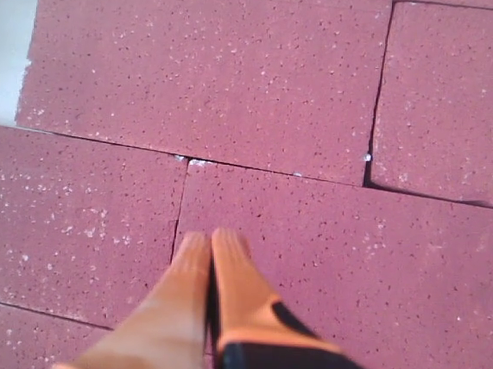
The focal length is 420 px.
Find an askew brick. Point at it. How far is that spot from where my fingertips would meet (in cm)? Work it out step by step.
Where the fingertips would meet: pixel (213, 263), depth ≈ 12.0 cm
Askew brick: pixel (58, 223), depth ≈ 29.1 cm
Ahead = object depth - fingertip depth = 29.1 - 12.0 = 17.1 cm
Right of the fingertips ≈ -10.6 cm
Down from the fingertips ≈ 1.8 cm
Total distance = sqrt(ahead^2 + right^2 + down^2) = sqrt(17.1^2 + (-10.6)^2 + 1.8^2) = 20.2 cm
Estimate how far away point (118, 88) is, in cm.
29.1
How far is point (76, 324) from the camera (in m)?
0.283
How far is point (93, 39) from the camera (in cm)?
29.6
